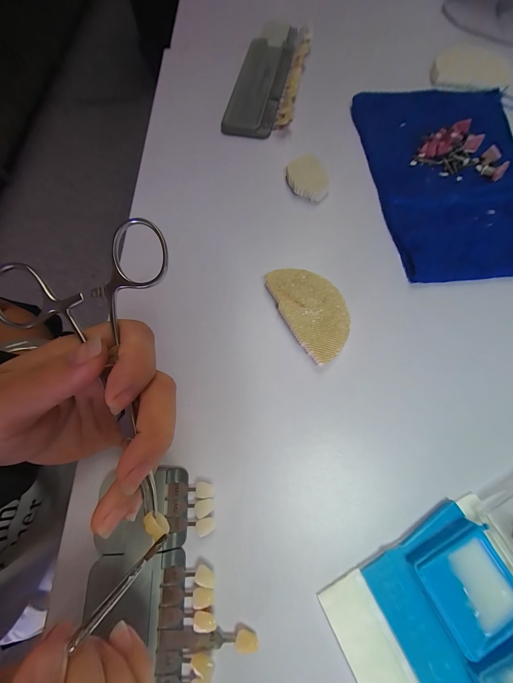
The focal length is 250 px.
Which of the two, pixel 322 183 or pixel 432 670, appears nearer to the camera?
pixel 432 670

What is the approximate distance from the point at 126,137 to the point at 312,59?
0.225 meters

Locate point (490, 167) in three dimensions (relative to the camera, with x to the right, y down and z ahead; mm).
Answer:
(205, -153, 219)

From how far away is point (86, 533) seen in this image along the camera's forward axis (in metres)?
0.147

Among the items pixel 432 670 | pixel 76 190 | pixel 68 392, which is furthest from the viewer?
pixel 76 190

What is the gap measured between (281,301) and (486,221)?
0.183 meters

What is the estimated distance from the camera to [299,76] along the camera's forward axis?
0.878 feet

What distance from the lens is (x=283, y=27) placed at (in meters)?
0.278

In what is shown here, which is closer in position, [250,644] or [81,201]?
[250,644]

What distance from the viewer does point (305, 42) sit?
0.279m

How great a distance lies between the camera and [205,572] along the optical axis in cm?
13.0

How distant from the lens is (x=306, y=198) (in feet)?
0.721

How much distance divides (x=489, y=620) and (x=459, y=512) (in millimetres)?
43

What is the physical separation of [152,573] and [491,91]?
0.495 meters

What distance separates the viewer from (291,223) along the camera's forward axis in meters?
0.246

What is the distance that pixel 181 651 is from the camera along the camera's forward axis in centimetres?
12.4

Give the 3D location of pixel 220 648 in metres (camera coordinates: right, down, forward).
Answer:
(-0.018, 0.152, 0.123)

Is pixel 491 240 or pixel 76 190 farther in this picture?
pixel 76 190

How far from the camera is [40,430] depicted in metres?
0.107

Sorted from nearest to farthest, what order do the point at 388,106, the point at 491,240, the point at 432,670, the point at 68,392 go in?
the point at 68,392, the point at 432,670, the point at 491,240, the point at 388,106

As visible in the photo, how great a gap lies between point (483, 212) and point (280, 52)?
0.286 meters

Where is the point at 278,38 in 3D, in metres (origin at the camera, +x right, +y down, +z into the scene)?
(0.025, -0.341, 0.280)

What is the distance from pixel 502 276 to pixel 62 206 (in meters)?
0.627
